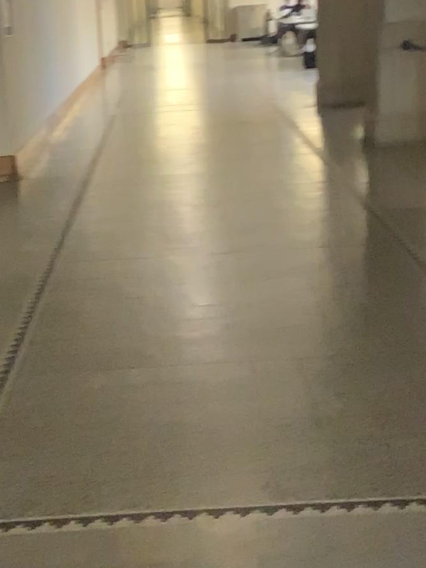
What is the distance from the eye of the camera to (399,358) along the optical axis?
168 inches

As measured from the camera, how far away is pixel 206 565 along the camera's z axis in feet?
9.41

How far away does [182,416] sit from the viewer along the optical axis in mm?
3823

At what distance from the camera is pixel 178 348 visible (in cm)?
448

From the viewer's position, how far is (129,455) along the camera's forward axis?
139 inches

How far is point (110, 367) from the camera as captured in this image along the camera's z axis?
4305mm
